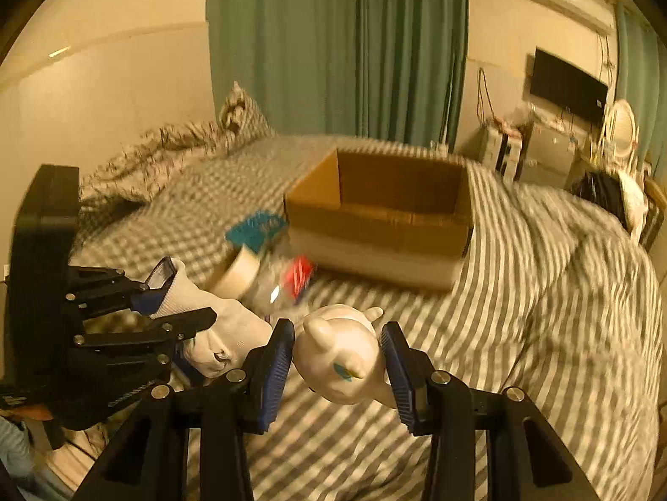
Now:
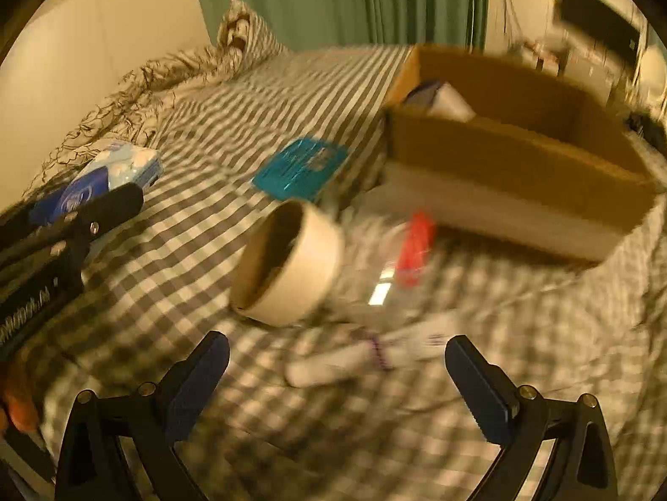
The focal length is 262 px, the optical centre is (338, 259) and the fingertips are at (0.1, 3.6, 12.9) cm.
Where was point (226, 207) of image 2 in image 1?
[208, 247]
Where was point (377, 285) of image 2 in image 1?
[273, 290]
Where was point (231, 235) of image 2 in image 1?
[209, 263]
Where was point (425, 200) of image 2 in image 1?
[307, 249]
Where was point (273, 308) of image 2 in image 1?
[218, 293]
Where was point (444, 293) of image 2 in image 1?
[316, 302]
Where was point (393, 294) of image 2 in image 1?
[283, 300]
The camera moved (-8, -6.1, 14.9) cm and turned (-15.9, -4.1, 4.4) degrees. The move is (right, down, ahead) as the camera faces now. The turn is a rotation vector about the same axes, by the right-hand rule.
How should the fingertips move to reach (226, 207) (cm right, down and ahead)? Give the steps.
Match in image 1: (208, 247)
Lens distortion: too large to triangulate
Estimated depth ≈ 20.7 cm
Right of the camera ≈ -9.6 cm
Down from the camera ≈ -4.4 cm
Offset = (right, down, depth) - fingertips = (-9.6, -4.4, 20.7) - (0.1, 3.6, 12.9) = (-9.7, -8.0, 7.8) cm
Between the fingers? no
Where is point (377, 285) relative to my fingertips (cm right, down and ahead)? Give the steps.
Match in image 1: (273, 290)
Lens distortion: small
With the camera's turn undone = (273, 290) rotated by (15.9, 4.1, -4.4) degrees = (292, 221)
Shift in x = 292 - 377 = -85 px
Pixels from centre = 292 - 338 = -46 px
Depth = (focal length × move right - pixels from centre × move ahead) / shift = (262 × (-8) - (-46) × 14.9) / (-85) = (-2096 - (-685.4)) / (-85) = -1410.6 / (-85) = 16.6 cm
Right of the camera = (x - centre x) × depth / focal length = (377 - 338) × 16.6 / 262 = 2.5 cm
Down from the camera = (y - centre y) × depth / focal length = (285 - 259) × 16.6 / 262 = 1.6 cm
Offset = (right, down, depth) - fingertips = (2.5, 1.6, 16.6) - (0.1, 3.6, 12.9) = (2.4, -2.0, 3.7) cm
Between the fingers? no
